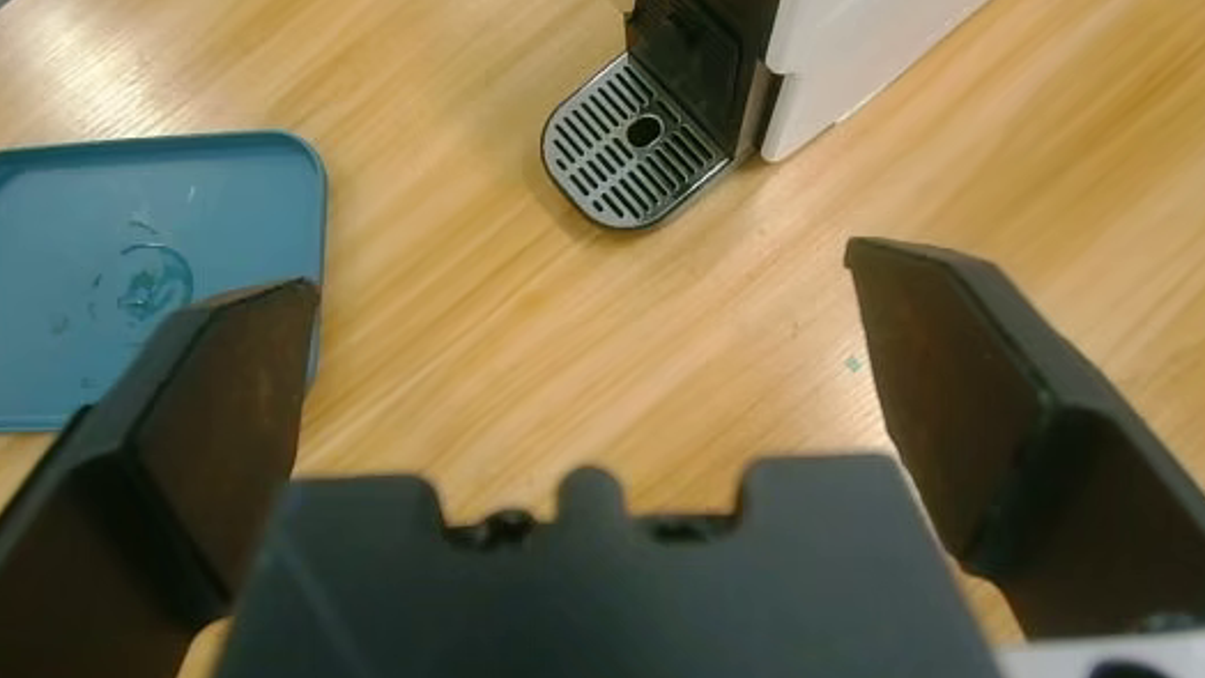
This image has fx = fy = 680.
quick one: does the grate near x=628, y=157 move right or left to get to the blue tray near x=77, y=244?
Left
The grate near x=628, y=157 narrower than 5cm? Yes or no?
No
